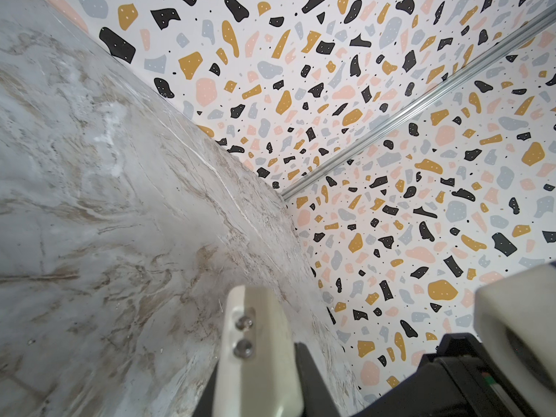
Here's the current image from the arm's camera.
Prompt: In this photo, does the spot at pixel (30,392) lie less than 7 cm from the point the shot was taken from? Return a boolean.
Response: False

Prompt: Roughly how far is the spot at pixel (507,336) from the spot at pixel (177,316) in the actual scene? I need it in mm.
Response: Roughly 269 mm in a straight line.

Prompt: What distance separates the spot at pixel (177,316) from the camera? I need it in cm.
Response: About 26.3 cm.

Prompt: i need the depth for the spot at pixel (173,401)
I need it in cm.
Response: The spot at pixel (173,401) sits about 21.2 cm away.

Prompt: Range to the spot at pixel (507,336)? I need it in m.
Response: Around 0.084 m.

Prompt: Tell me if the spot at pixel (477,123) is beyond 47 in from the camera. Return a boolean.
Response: False

